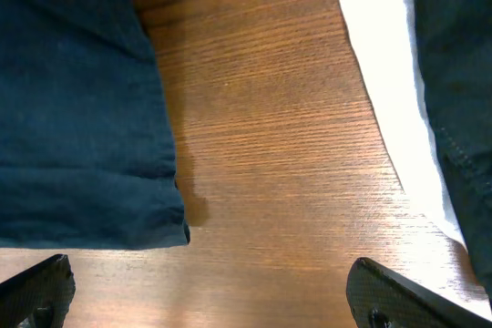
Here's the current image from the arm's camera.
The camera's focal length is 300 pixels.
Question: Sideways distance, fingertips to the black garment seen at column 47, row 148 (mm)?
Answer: left 125

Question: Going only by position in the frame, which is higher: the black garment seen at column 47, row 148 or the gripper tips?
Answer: the black garment seen at column 47, row 148

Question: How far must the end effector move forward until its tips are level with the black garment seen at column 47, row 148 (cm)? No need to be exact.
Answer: 14

